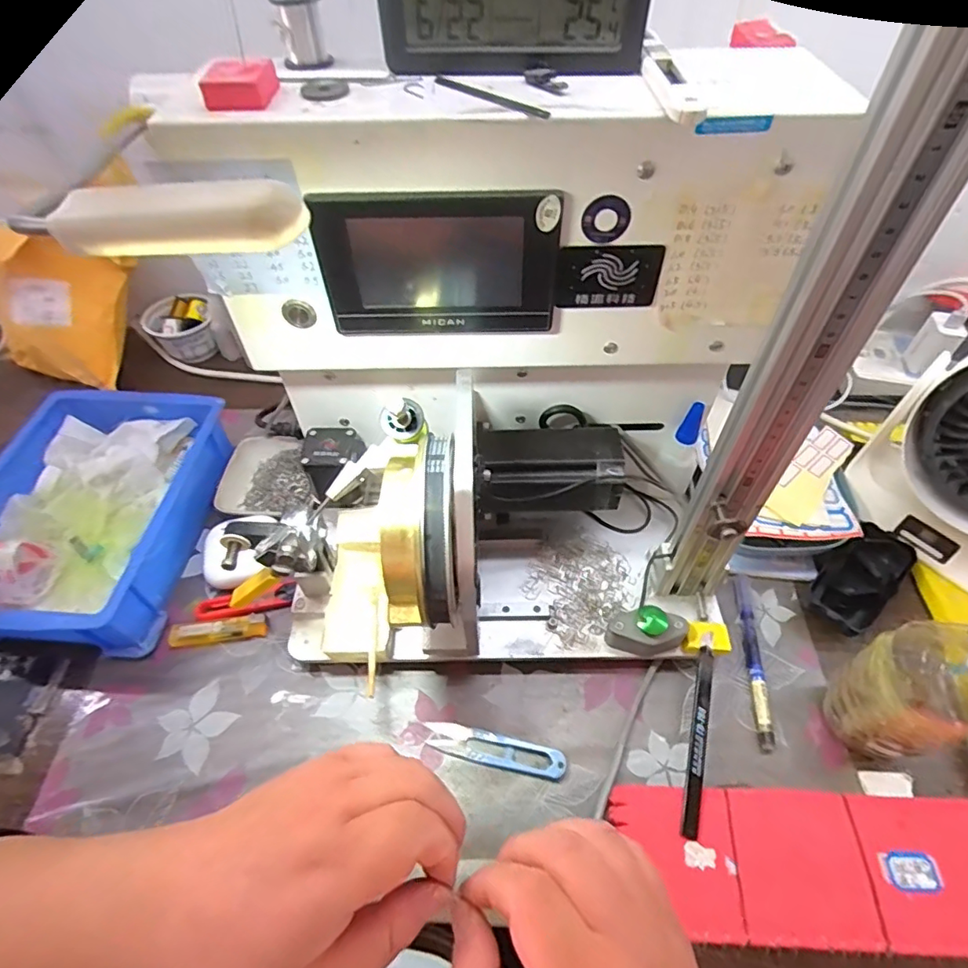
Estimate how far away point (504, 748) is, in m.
0.41
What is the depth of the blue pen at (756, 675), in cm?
44.7
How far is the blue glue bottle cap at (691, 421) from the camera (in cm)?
45.9
